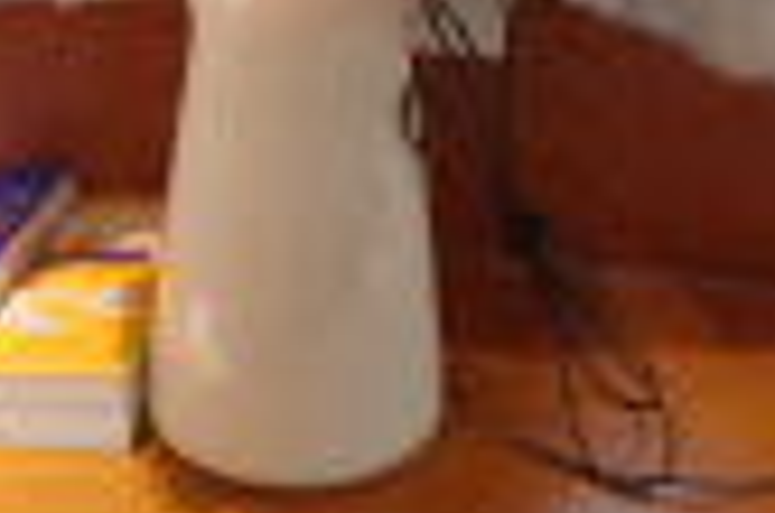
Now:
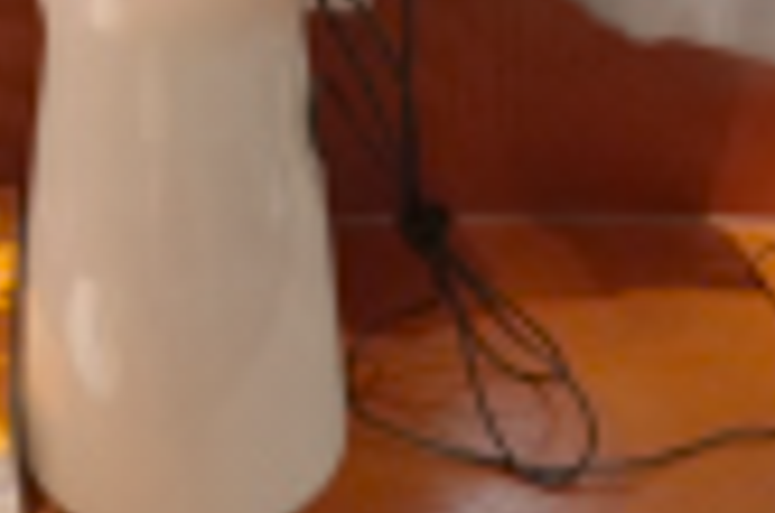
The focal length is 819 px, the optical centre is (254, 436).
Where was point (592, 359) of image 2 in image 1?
[697, 397]
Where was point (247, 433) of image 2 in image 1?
[331, 383]
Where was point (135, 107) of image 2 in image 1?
[249, 78]
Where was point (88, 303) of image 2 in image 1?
[203, 246]
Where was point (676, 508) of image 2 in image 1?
out of view
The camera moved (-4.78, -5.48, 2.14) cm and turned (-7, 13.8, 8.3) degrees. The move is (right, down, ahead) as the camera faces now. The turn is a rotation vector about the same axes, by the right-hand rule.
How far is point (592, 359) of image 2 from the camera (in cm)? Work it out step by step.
In image 1: (697, 397)
Lens distortion: too large to triangulate
Depth ≈ 39.6 cm
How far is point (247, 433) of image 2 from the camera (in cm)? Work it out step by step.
In image 1: (331, 383)
Lens distortion: small
Corrected for the turn = (331, 383) rotated by (7, -13.8, -8.3) degrees = (117, 284)
Parallax in y = 284 − 433 = -149 px
Pixels from centre = 284 − 436 = -152 px
Depth = (focal length × move down − pixels from centre × move ahead) ÷ parallax = (819 × (-5.48) − (-152) × 2.14) ÷ (-149) = (-4488.12 − (-325.28)) ÷ (-149) = -4162.84 ÷ (-149) = 27.9 cm
